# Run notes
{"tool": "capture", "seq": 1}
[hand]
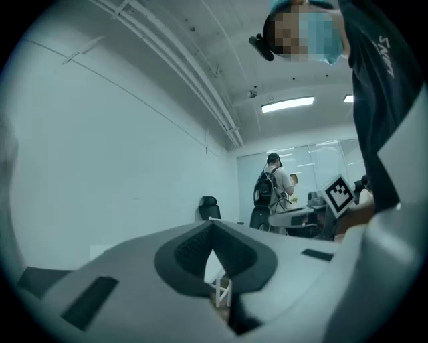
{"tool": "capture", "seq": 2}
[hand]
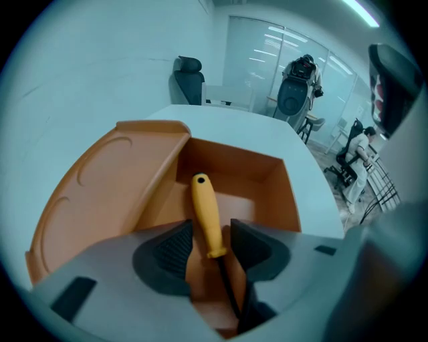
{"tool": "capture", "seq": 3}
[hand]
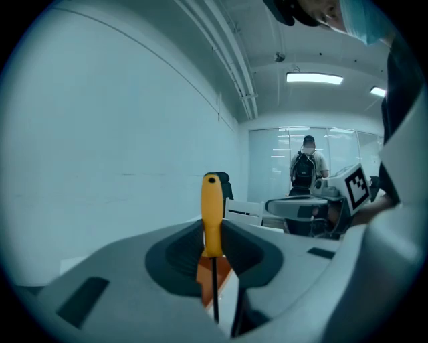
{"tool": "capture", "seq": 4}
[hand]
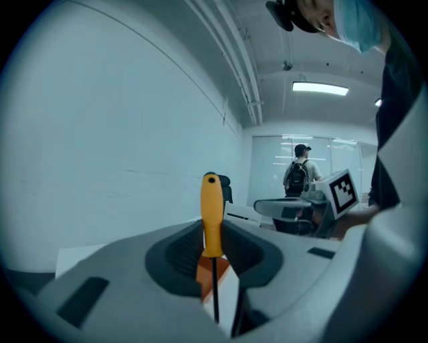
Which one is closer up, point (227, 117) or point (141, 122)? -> Between point (227, 117) and point (141, 122), the one closer to the camera is point (141, 122).
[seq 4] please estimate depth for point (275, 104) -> The image puts point (275, 104) at a depth of 2.42 meters.
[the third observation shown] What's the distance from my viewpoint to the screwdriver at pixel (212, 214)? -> The depth of the screwdriver at pixel (212, 214) is 0.11 meters.
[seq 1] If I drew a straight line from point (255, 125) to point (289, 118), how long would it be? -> The vector from point (255, 125) to point (289, 118) has a length of 1.19 meters.
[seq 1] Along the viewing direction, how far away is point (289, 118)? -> The scene depth at point (289, 118) is 2.63 meters.
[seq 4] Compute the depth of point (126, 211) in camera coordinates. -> The distance from the camera to point (126, 211) is 0.51 meters.
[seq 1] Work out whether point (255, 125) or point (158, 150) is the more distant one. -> In terms of distance to the camera, between point (255, 125) and point (158, 150) the larger belongs to point (255, 125).
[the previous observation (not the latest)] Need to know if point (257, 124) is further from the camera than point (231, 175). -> Yes
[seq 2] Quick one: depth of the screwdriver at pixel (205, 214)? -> The scene depth at the screwdriver at pixel (205, 214) is 0.09 meters.
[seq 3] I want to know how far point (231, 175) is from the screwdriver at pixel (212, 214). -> Measured in 3D, the distance from point (231, 175) to the screwdriver at pixel (212, 214) is 2.08 meters.
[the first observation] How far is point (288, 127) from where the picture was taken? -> The z-distance from the camera to point (288, 127) is 2.61 meters.
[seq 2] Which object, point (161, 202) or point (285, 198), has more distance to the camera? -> Comparing point (161, 202) with point (285, 198), the object at greater depth is point (161, 202).
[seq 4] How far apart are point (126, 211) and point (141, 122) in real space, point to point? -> distance from point (126, 211) to point (141, 122) is roughly 0.60 meters
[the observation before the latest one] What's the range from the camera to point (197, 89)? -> Seen from the camera, point (197, 89) lies at a depth of 1.10 meters.
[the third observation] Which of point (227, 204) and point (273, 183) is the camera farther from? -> Between point (227, 204) and point (273, 183), the one lying at greater depth is point (273, 183).
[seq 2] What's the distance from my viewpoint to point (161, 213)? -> The scene depth at point (161, 213) is 0.11 meters.
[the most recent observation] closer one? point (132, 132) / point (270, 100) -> Between point (132, 132) and point (270, 100), the one more in the foreground is point (132, 132).
